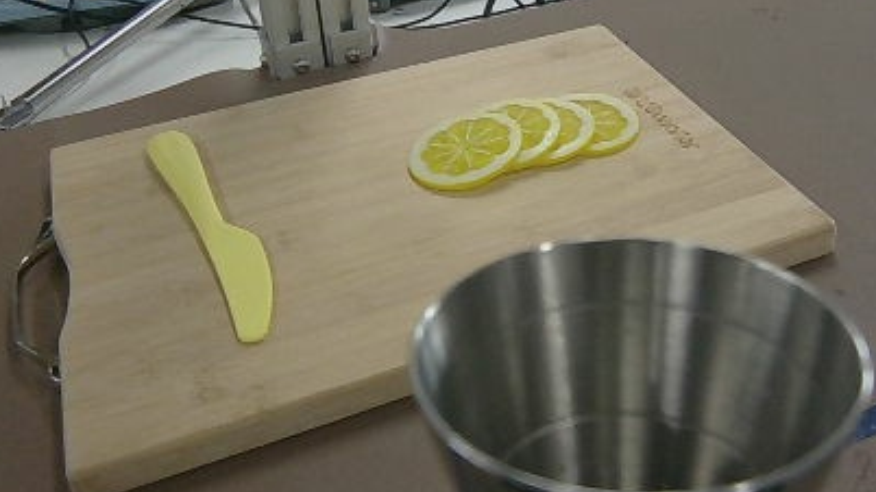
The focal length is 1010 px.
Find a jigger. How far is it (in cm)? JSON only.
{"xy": [641, 403], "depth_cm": 16.6}
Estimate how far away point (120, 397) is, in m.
0.383
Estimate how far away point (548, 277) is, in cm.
15.9
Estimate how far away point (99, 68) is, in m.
0.864
